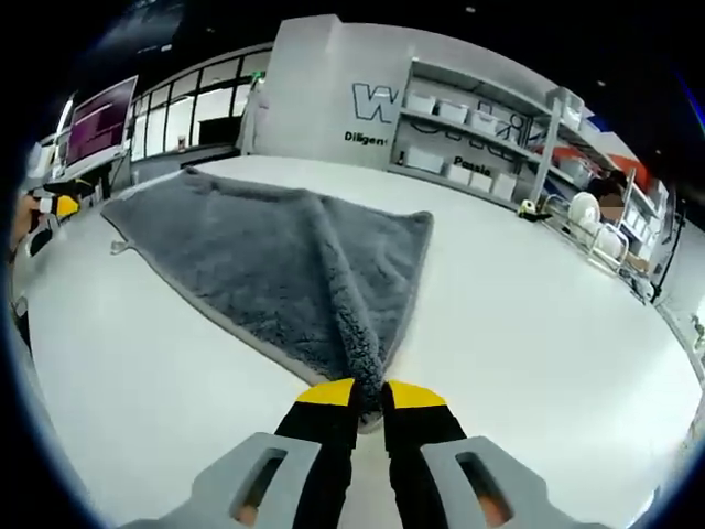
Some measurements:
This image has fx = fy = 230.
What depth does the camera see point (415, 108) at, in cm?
176.7 cm.
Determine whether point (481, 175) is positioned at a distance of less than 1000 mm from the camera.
No.
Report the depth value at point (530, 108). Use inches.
59.8 in.
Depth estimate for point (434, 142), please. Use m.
2.270 m.
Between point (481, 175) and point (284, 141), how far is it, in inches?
89.6 in.
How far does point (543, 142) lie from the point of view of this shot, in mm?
1914 mm.
